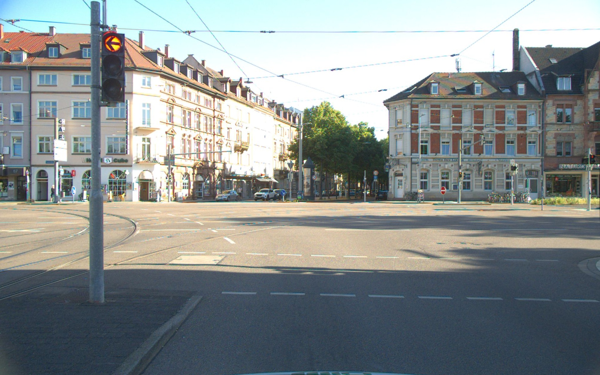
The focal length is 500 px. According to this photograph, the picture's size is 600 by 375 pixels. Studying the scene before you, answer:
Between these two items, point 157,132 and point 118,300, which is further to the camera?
point 157,132

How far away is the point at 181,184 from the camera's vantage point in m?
63.8

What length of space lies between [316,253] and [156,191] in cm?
5023

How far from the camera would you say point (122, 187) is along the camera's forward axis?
62.7 meters

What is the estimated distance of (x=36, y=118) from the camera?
57014 mm

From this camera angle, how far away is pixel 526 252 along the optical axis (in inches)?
467

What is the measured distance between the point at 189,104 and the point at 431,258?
196 ft

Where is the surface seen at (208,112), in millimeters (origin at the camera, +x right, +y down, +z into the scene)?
(-13694, -9807, 71731)

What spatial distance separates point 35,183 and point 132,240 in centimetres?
5118

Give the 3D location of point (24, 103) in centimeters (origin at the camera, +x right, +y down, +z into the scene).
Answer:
(-3159, -871, 5689)

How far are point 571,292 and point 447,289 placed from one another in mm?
1830

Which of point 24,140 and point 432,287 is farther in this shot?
point 24,140

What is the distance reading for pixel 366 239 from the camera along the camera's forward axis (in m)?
13.9

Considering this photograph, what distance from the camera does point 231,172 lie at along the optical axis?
7867 cm

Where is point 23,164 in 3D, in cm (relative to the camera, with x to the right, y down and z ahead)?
(-3169, -210, 5688)

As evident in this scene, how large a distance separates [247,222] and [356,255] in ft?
30.3

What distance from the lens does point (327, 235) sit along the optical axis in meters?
14.7

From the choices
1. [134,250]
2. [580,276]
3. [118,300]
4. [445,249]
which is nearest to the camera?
[118,300]

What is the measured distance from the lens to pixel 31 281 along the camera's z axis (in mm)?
7434

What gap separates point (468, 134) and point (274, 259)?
52267 millimetres

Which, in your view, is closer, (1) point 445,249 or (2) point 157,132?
(1) point 445,249

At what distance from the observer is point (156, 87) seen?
58610 mm

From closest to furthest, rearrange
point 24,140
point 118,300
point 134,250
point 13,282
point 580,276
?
point 118,300
point 13,282
point 580,276
point 134,250
point 24,140
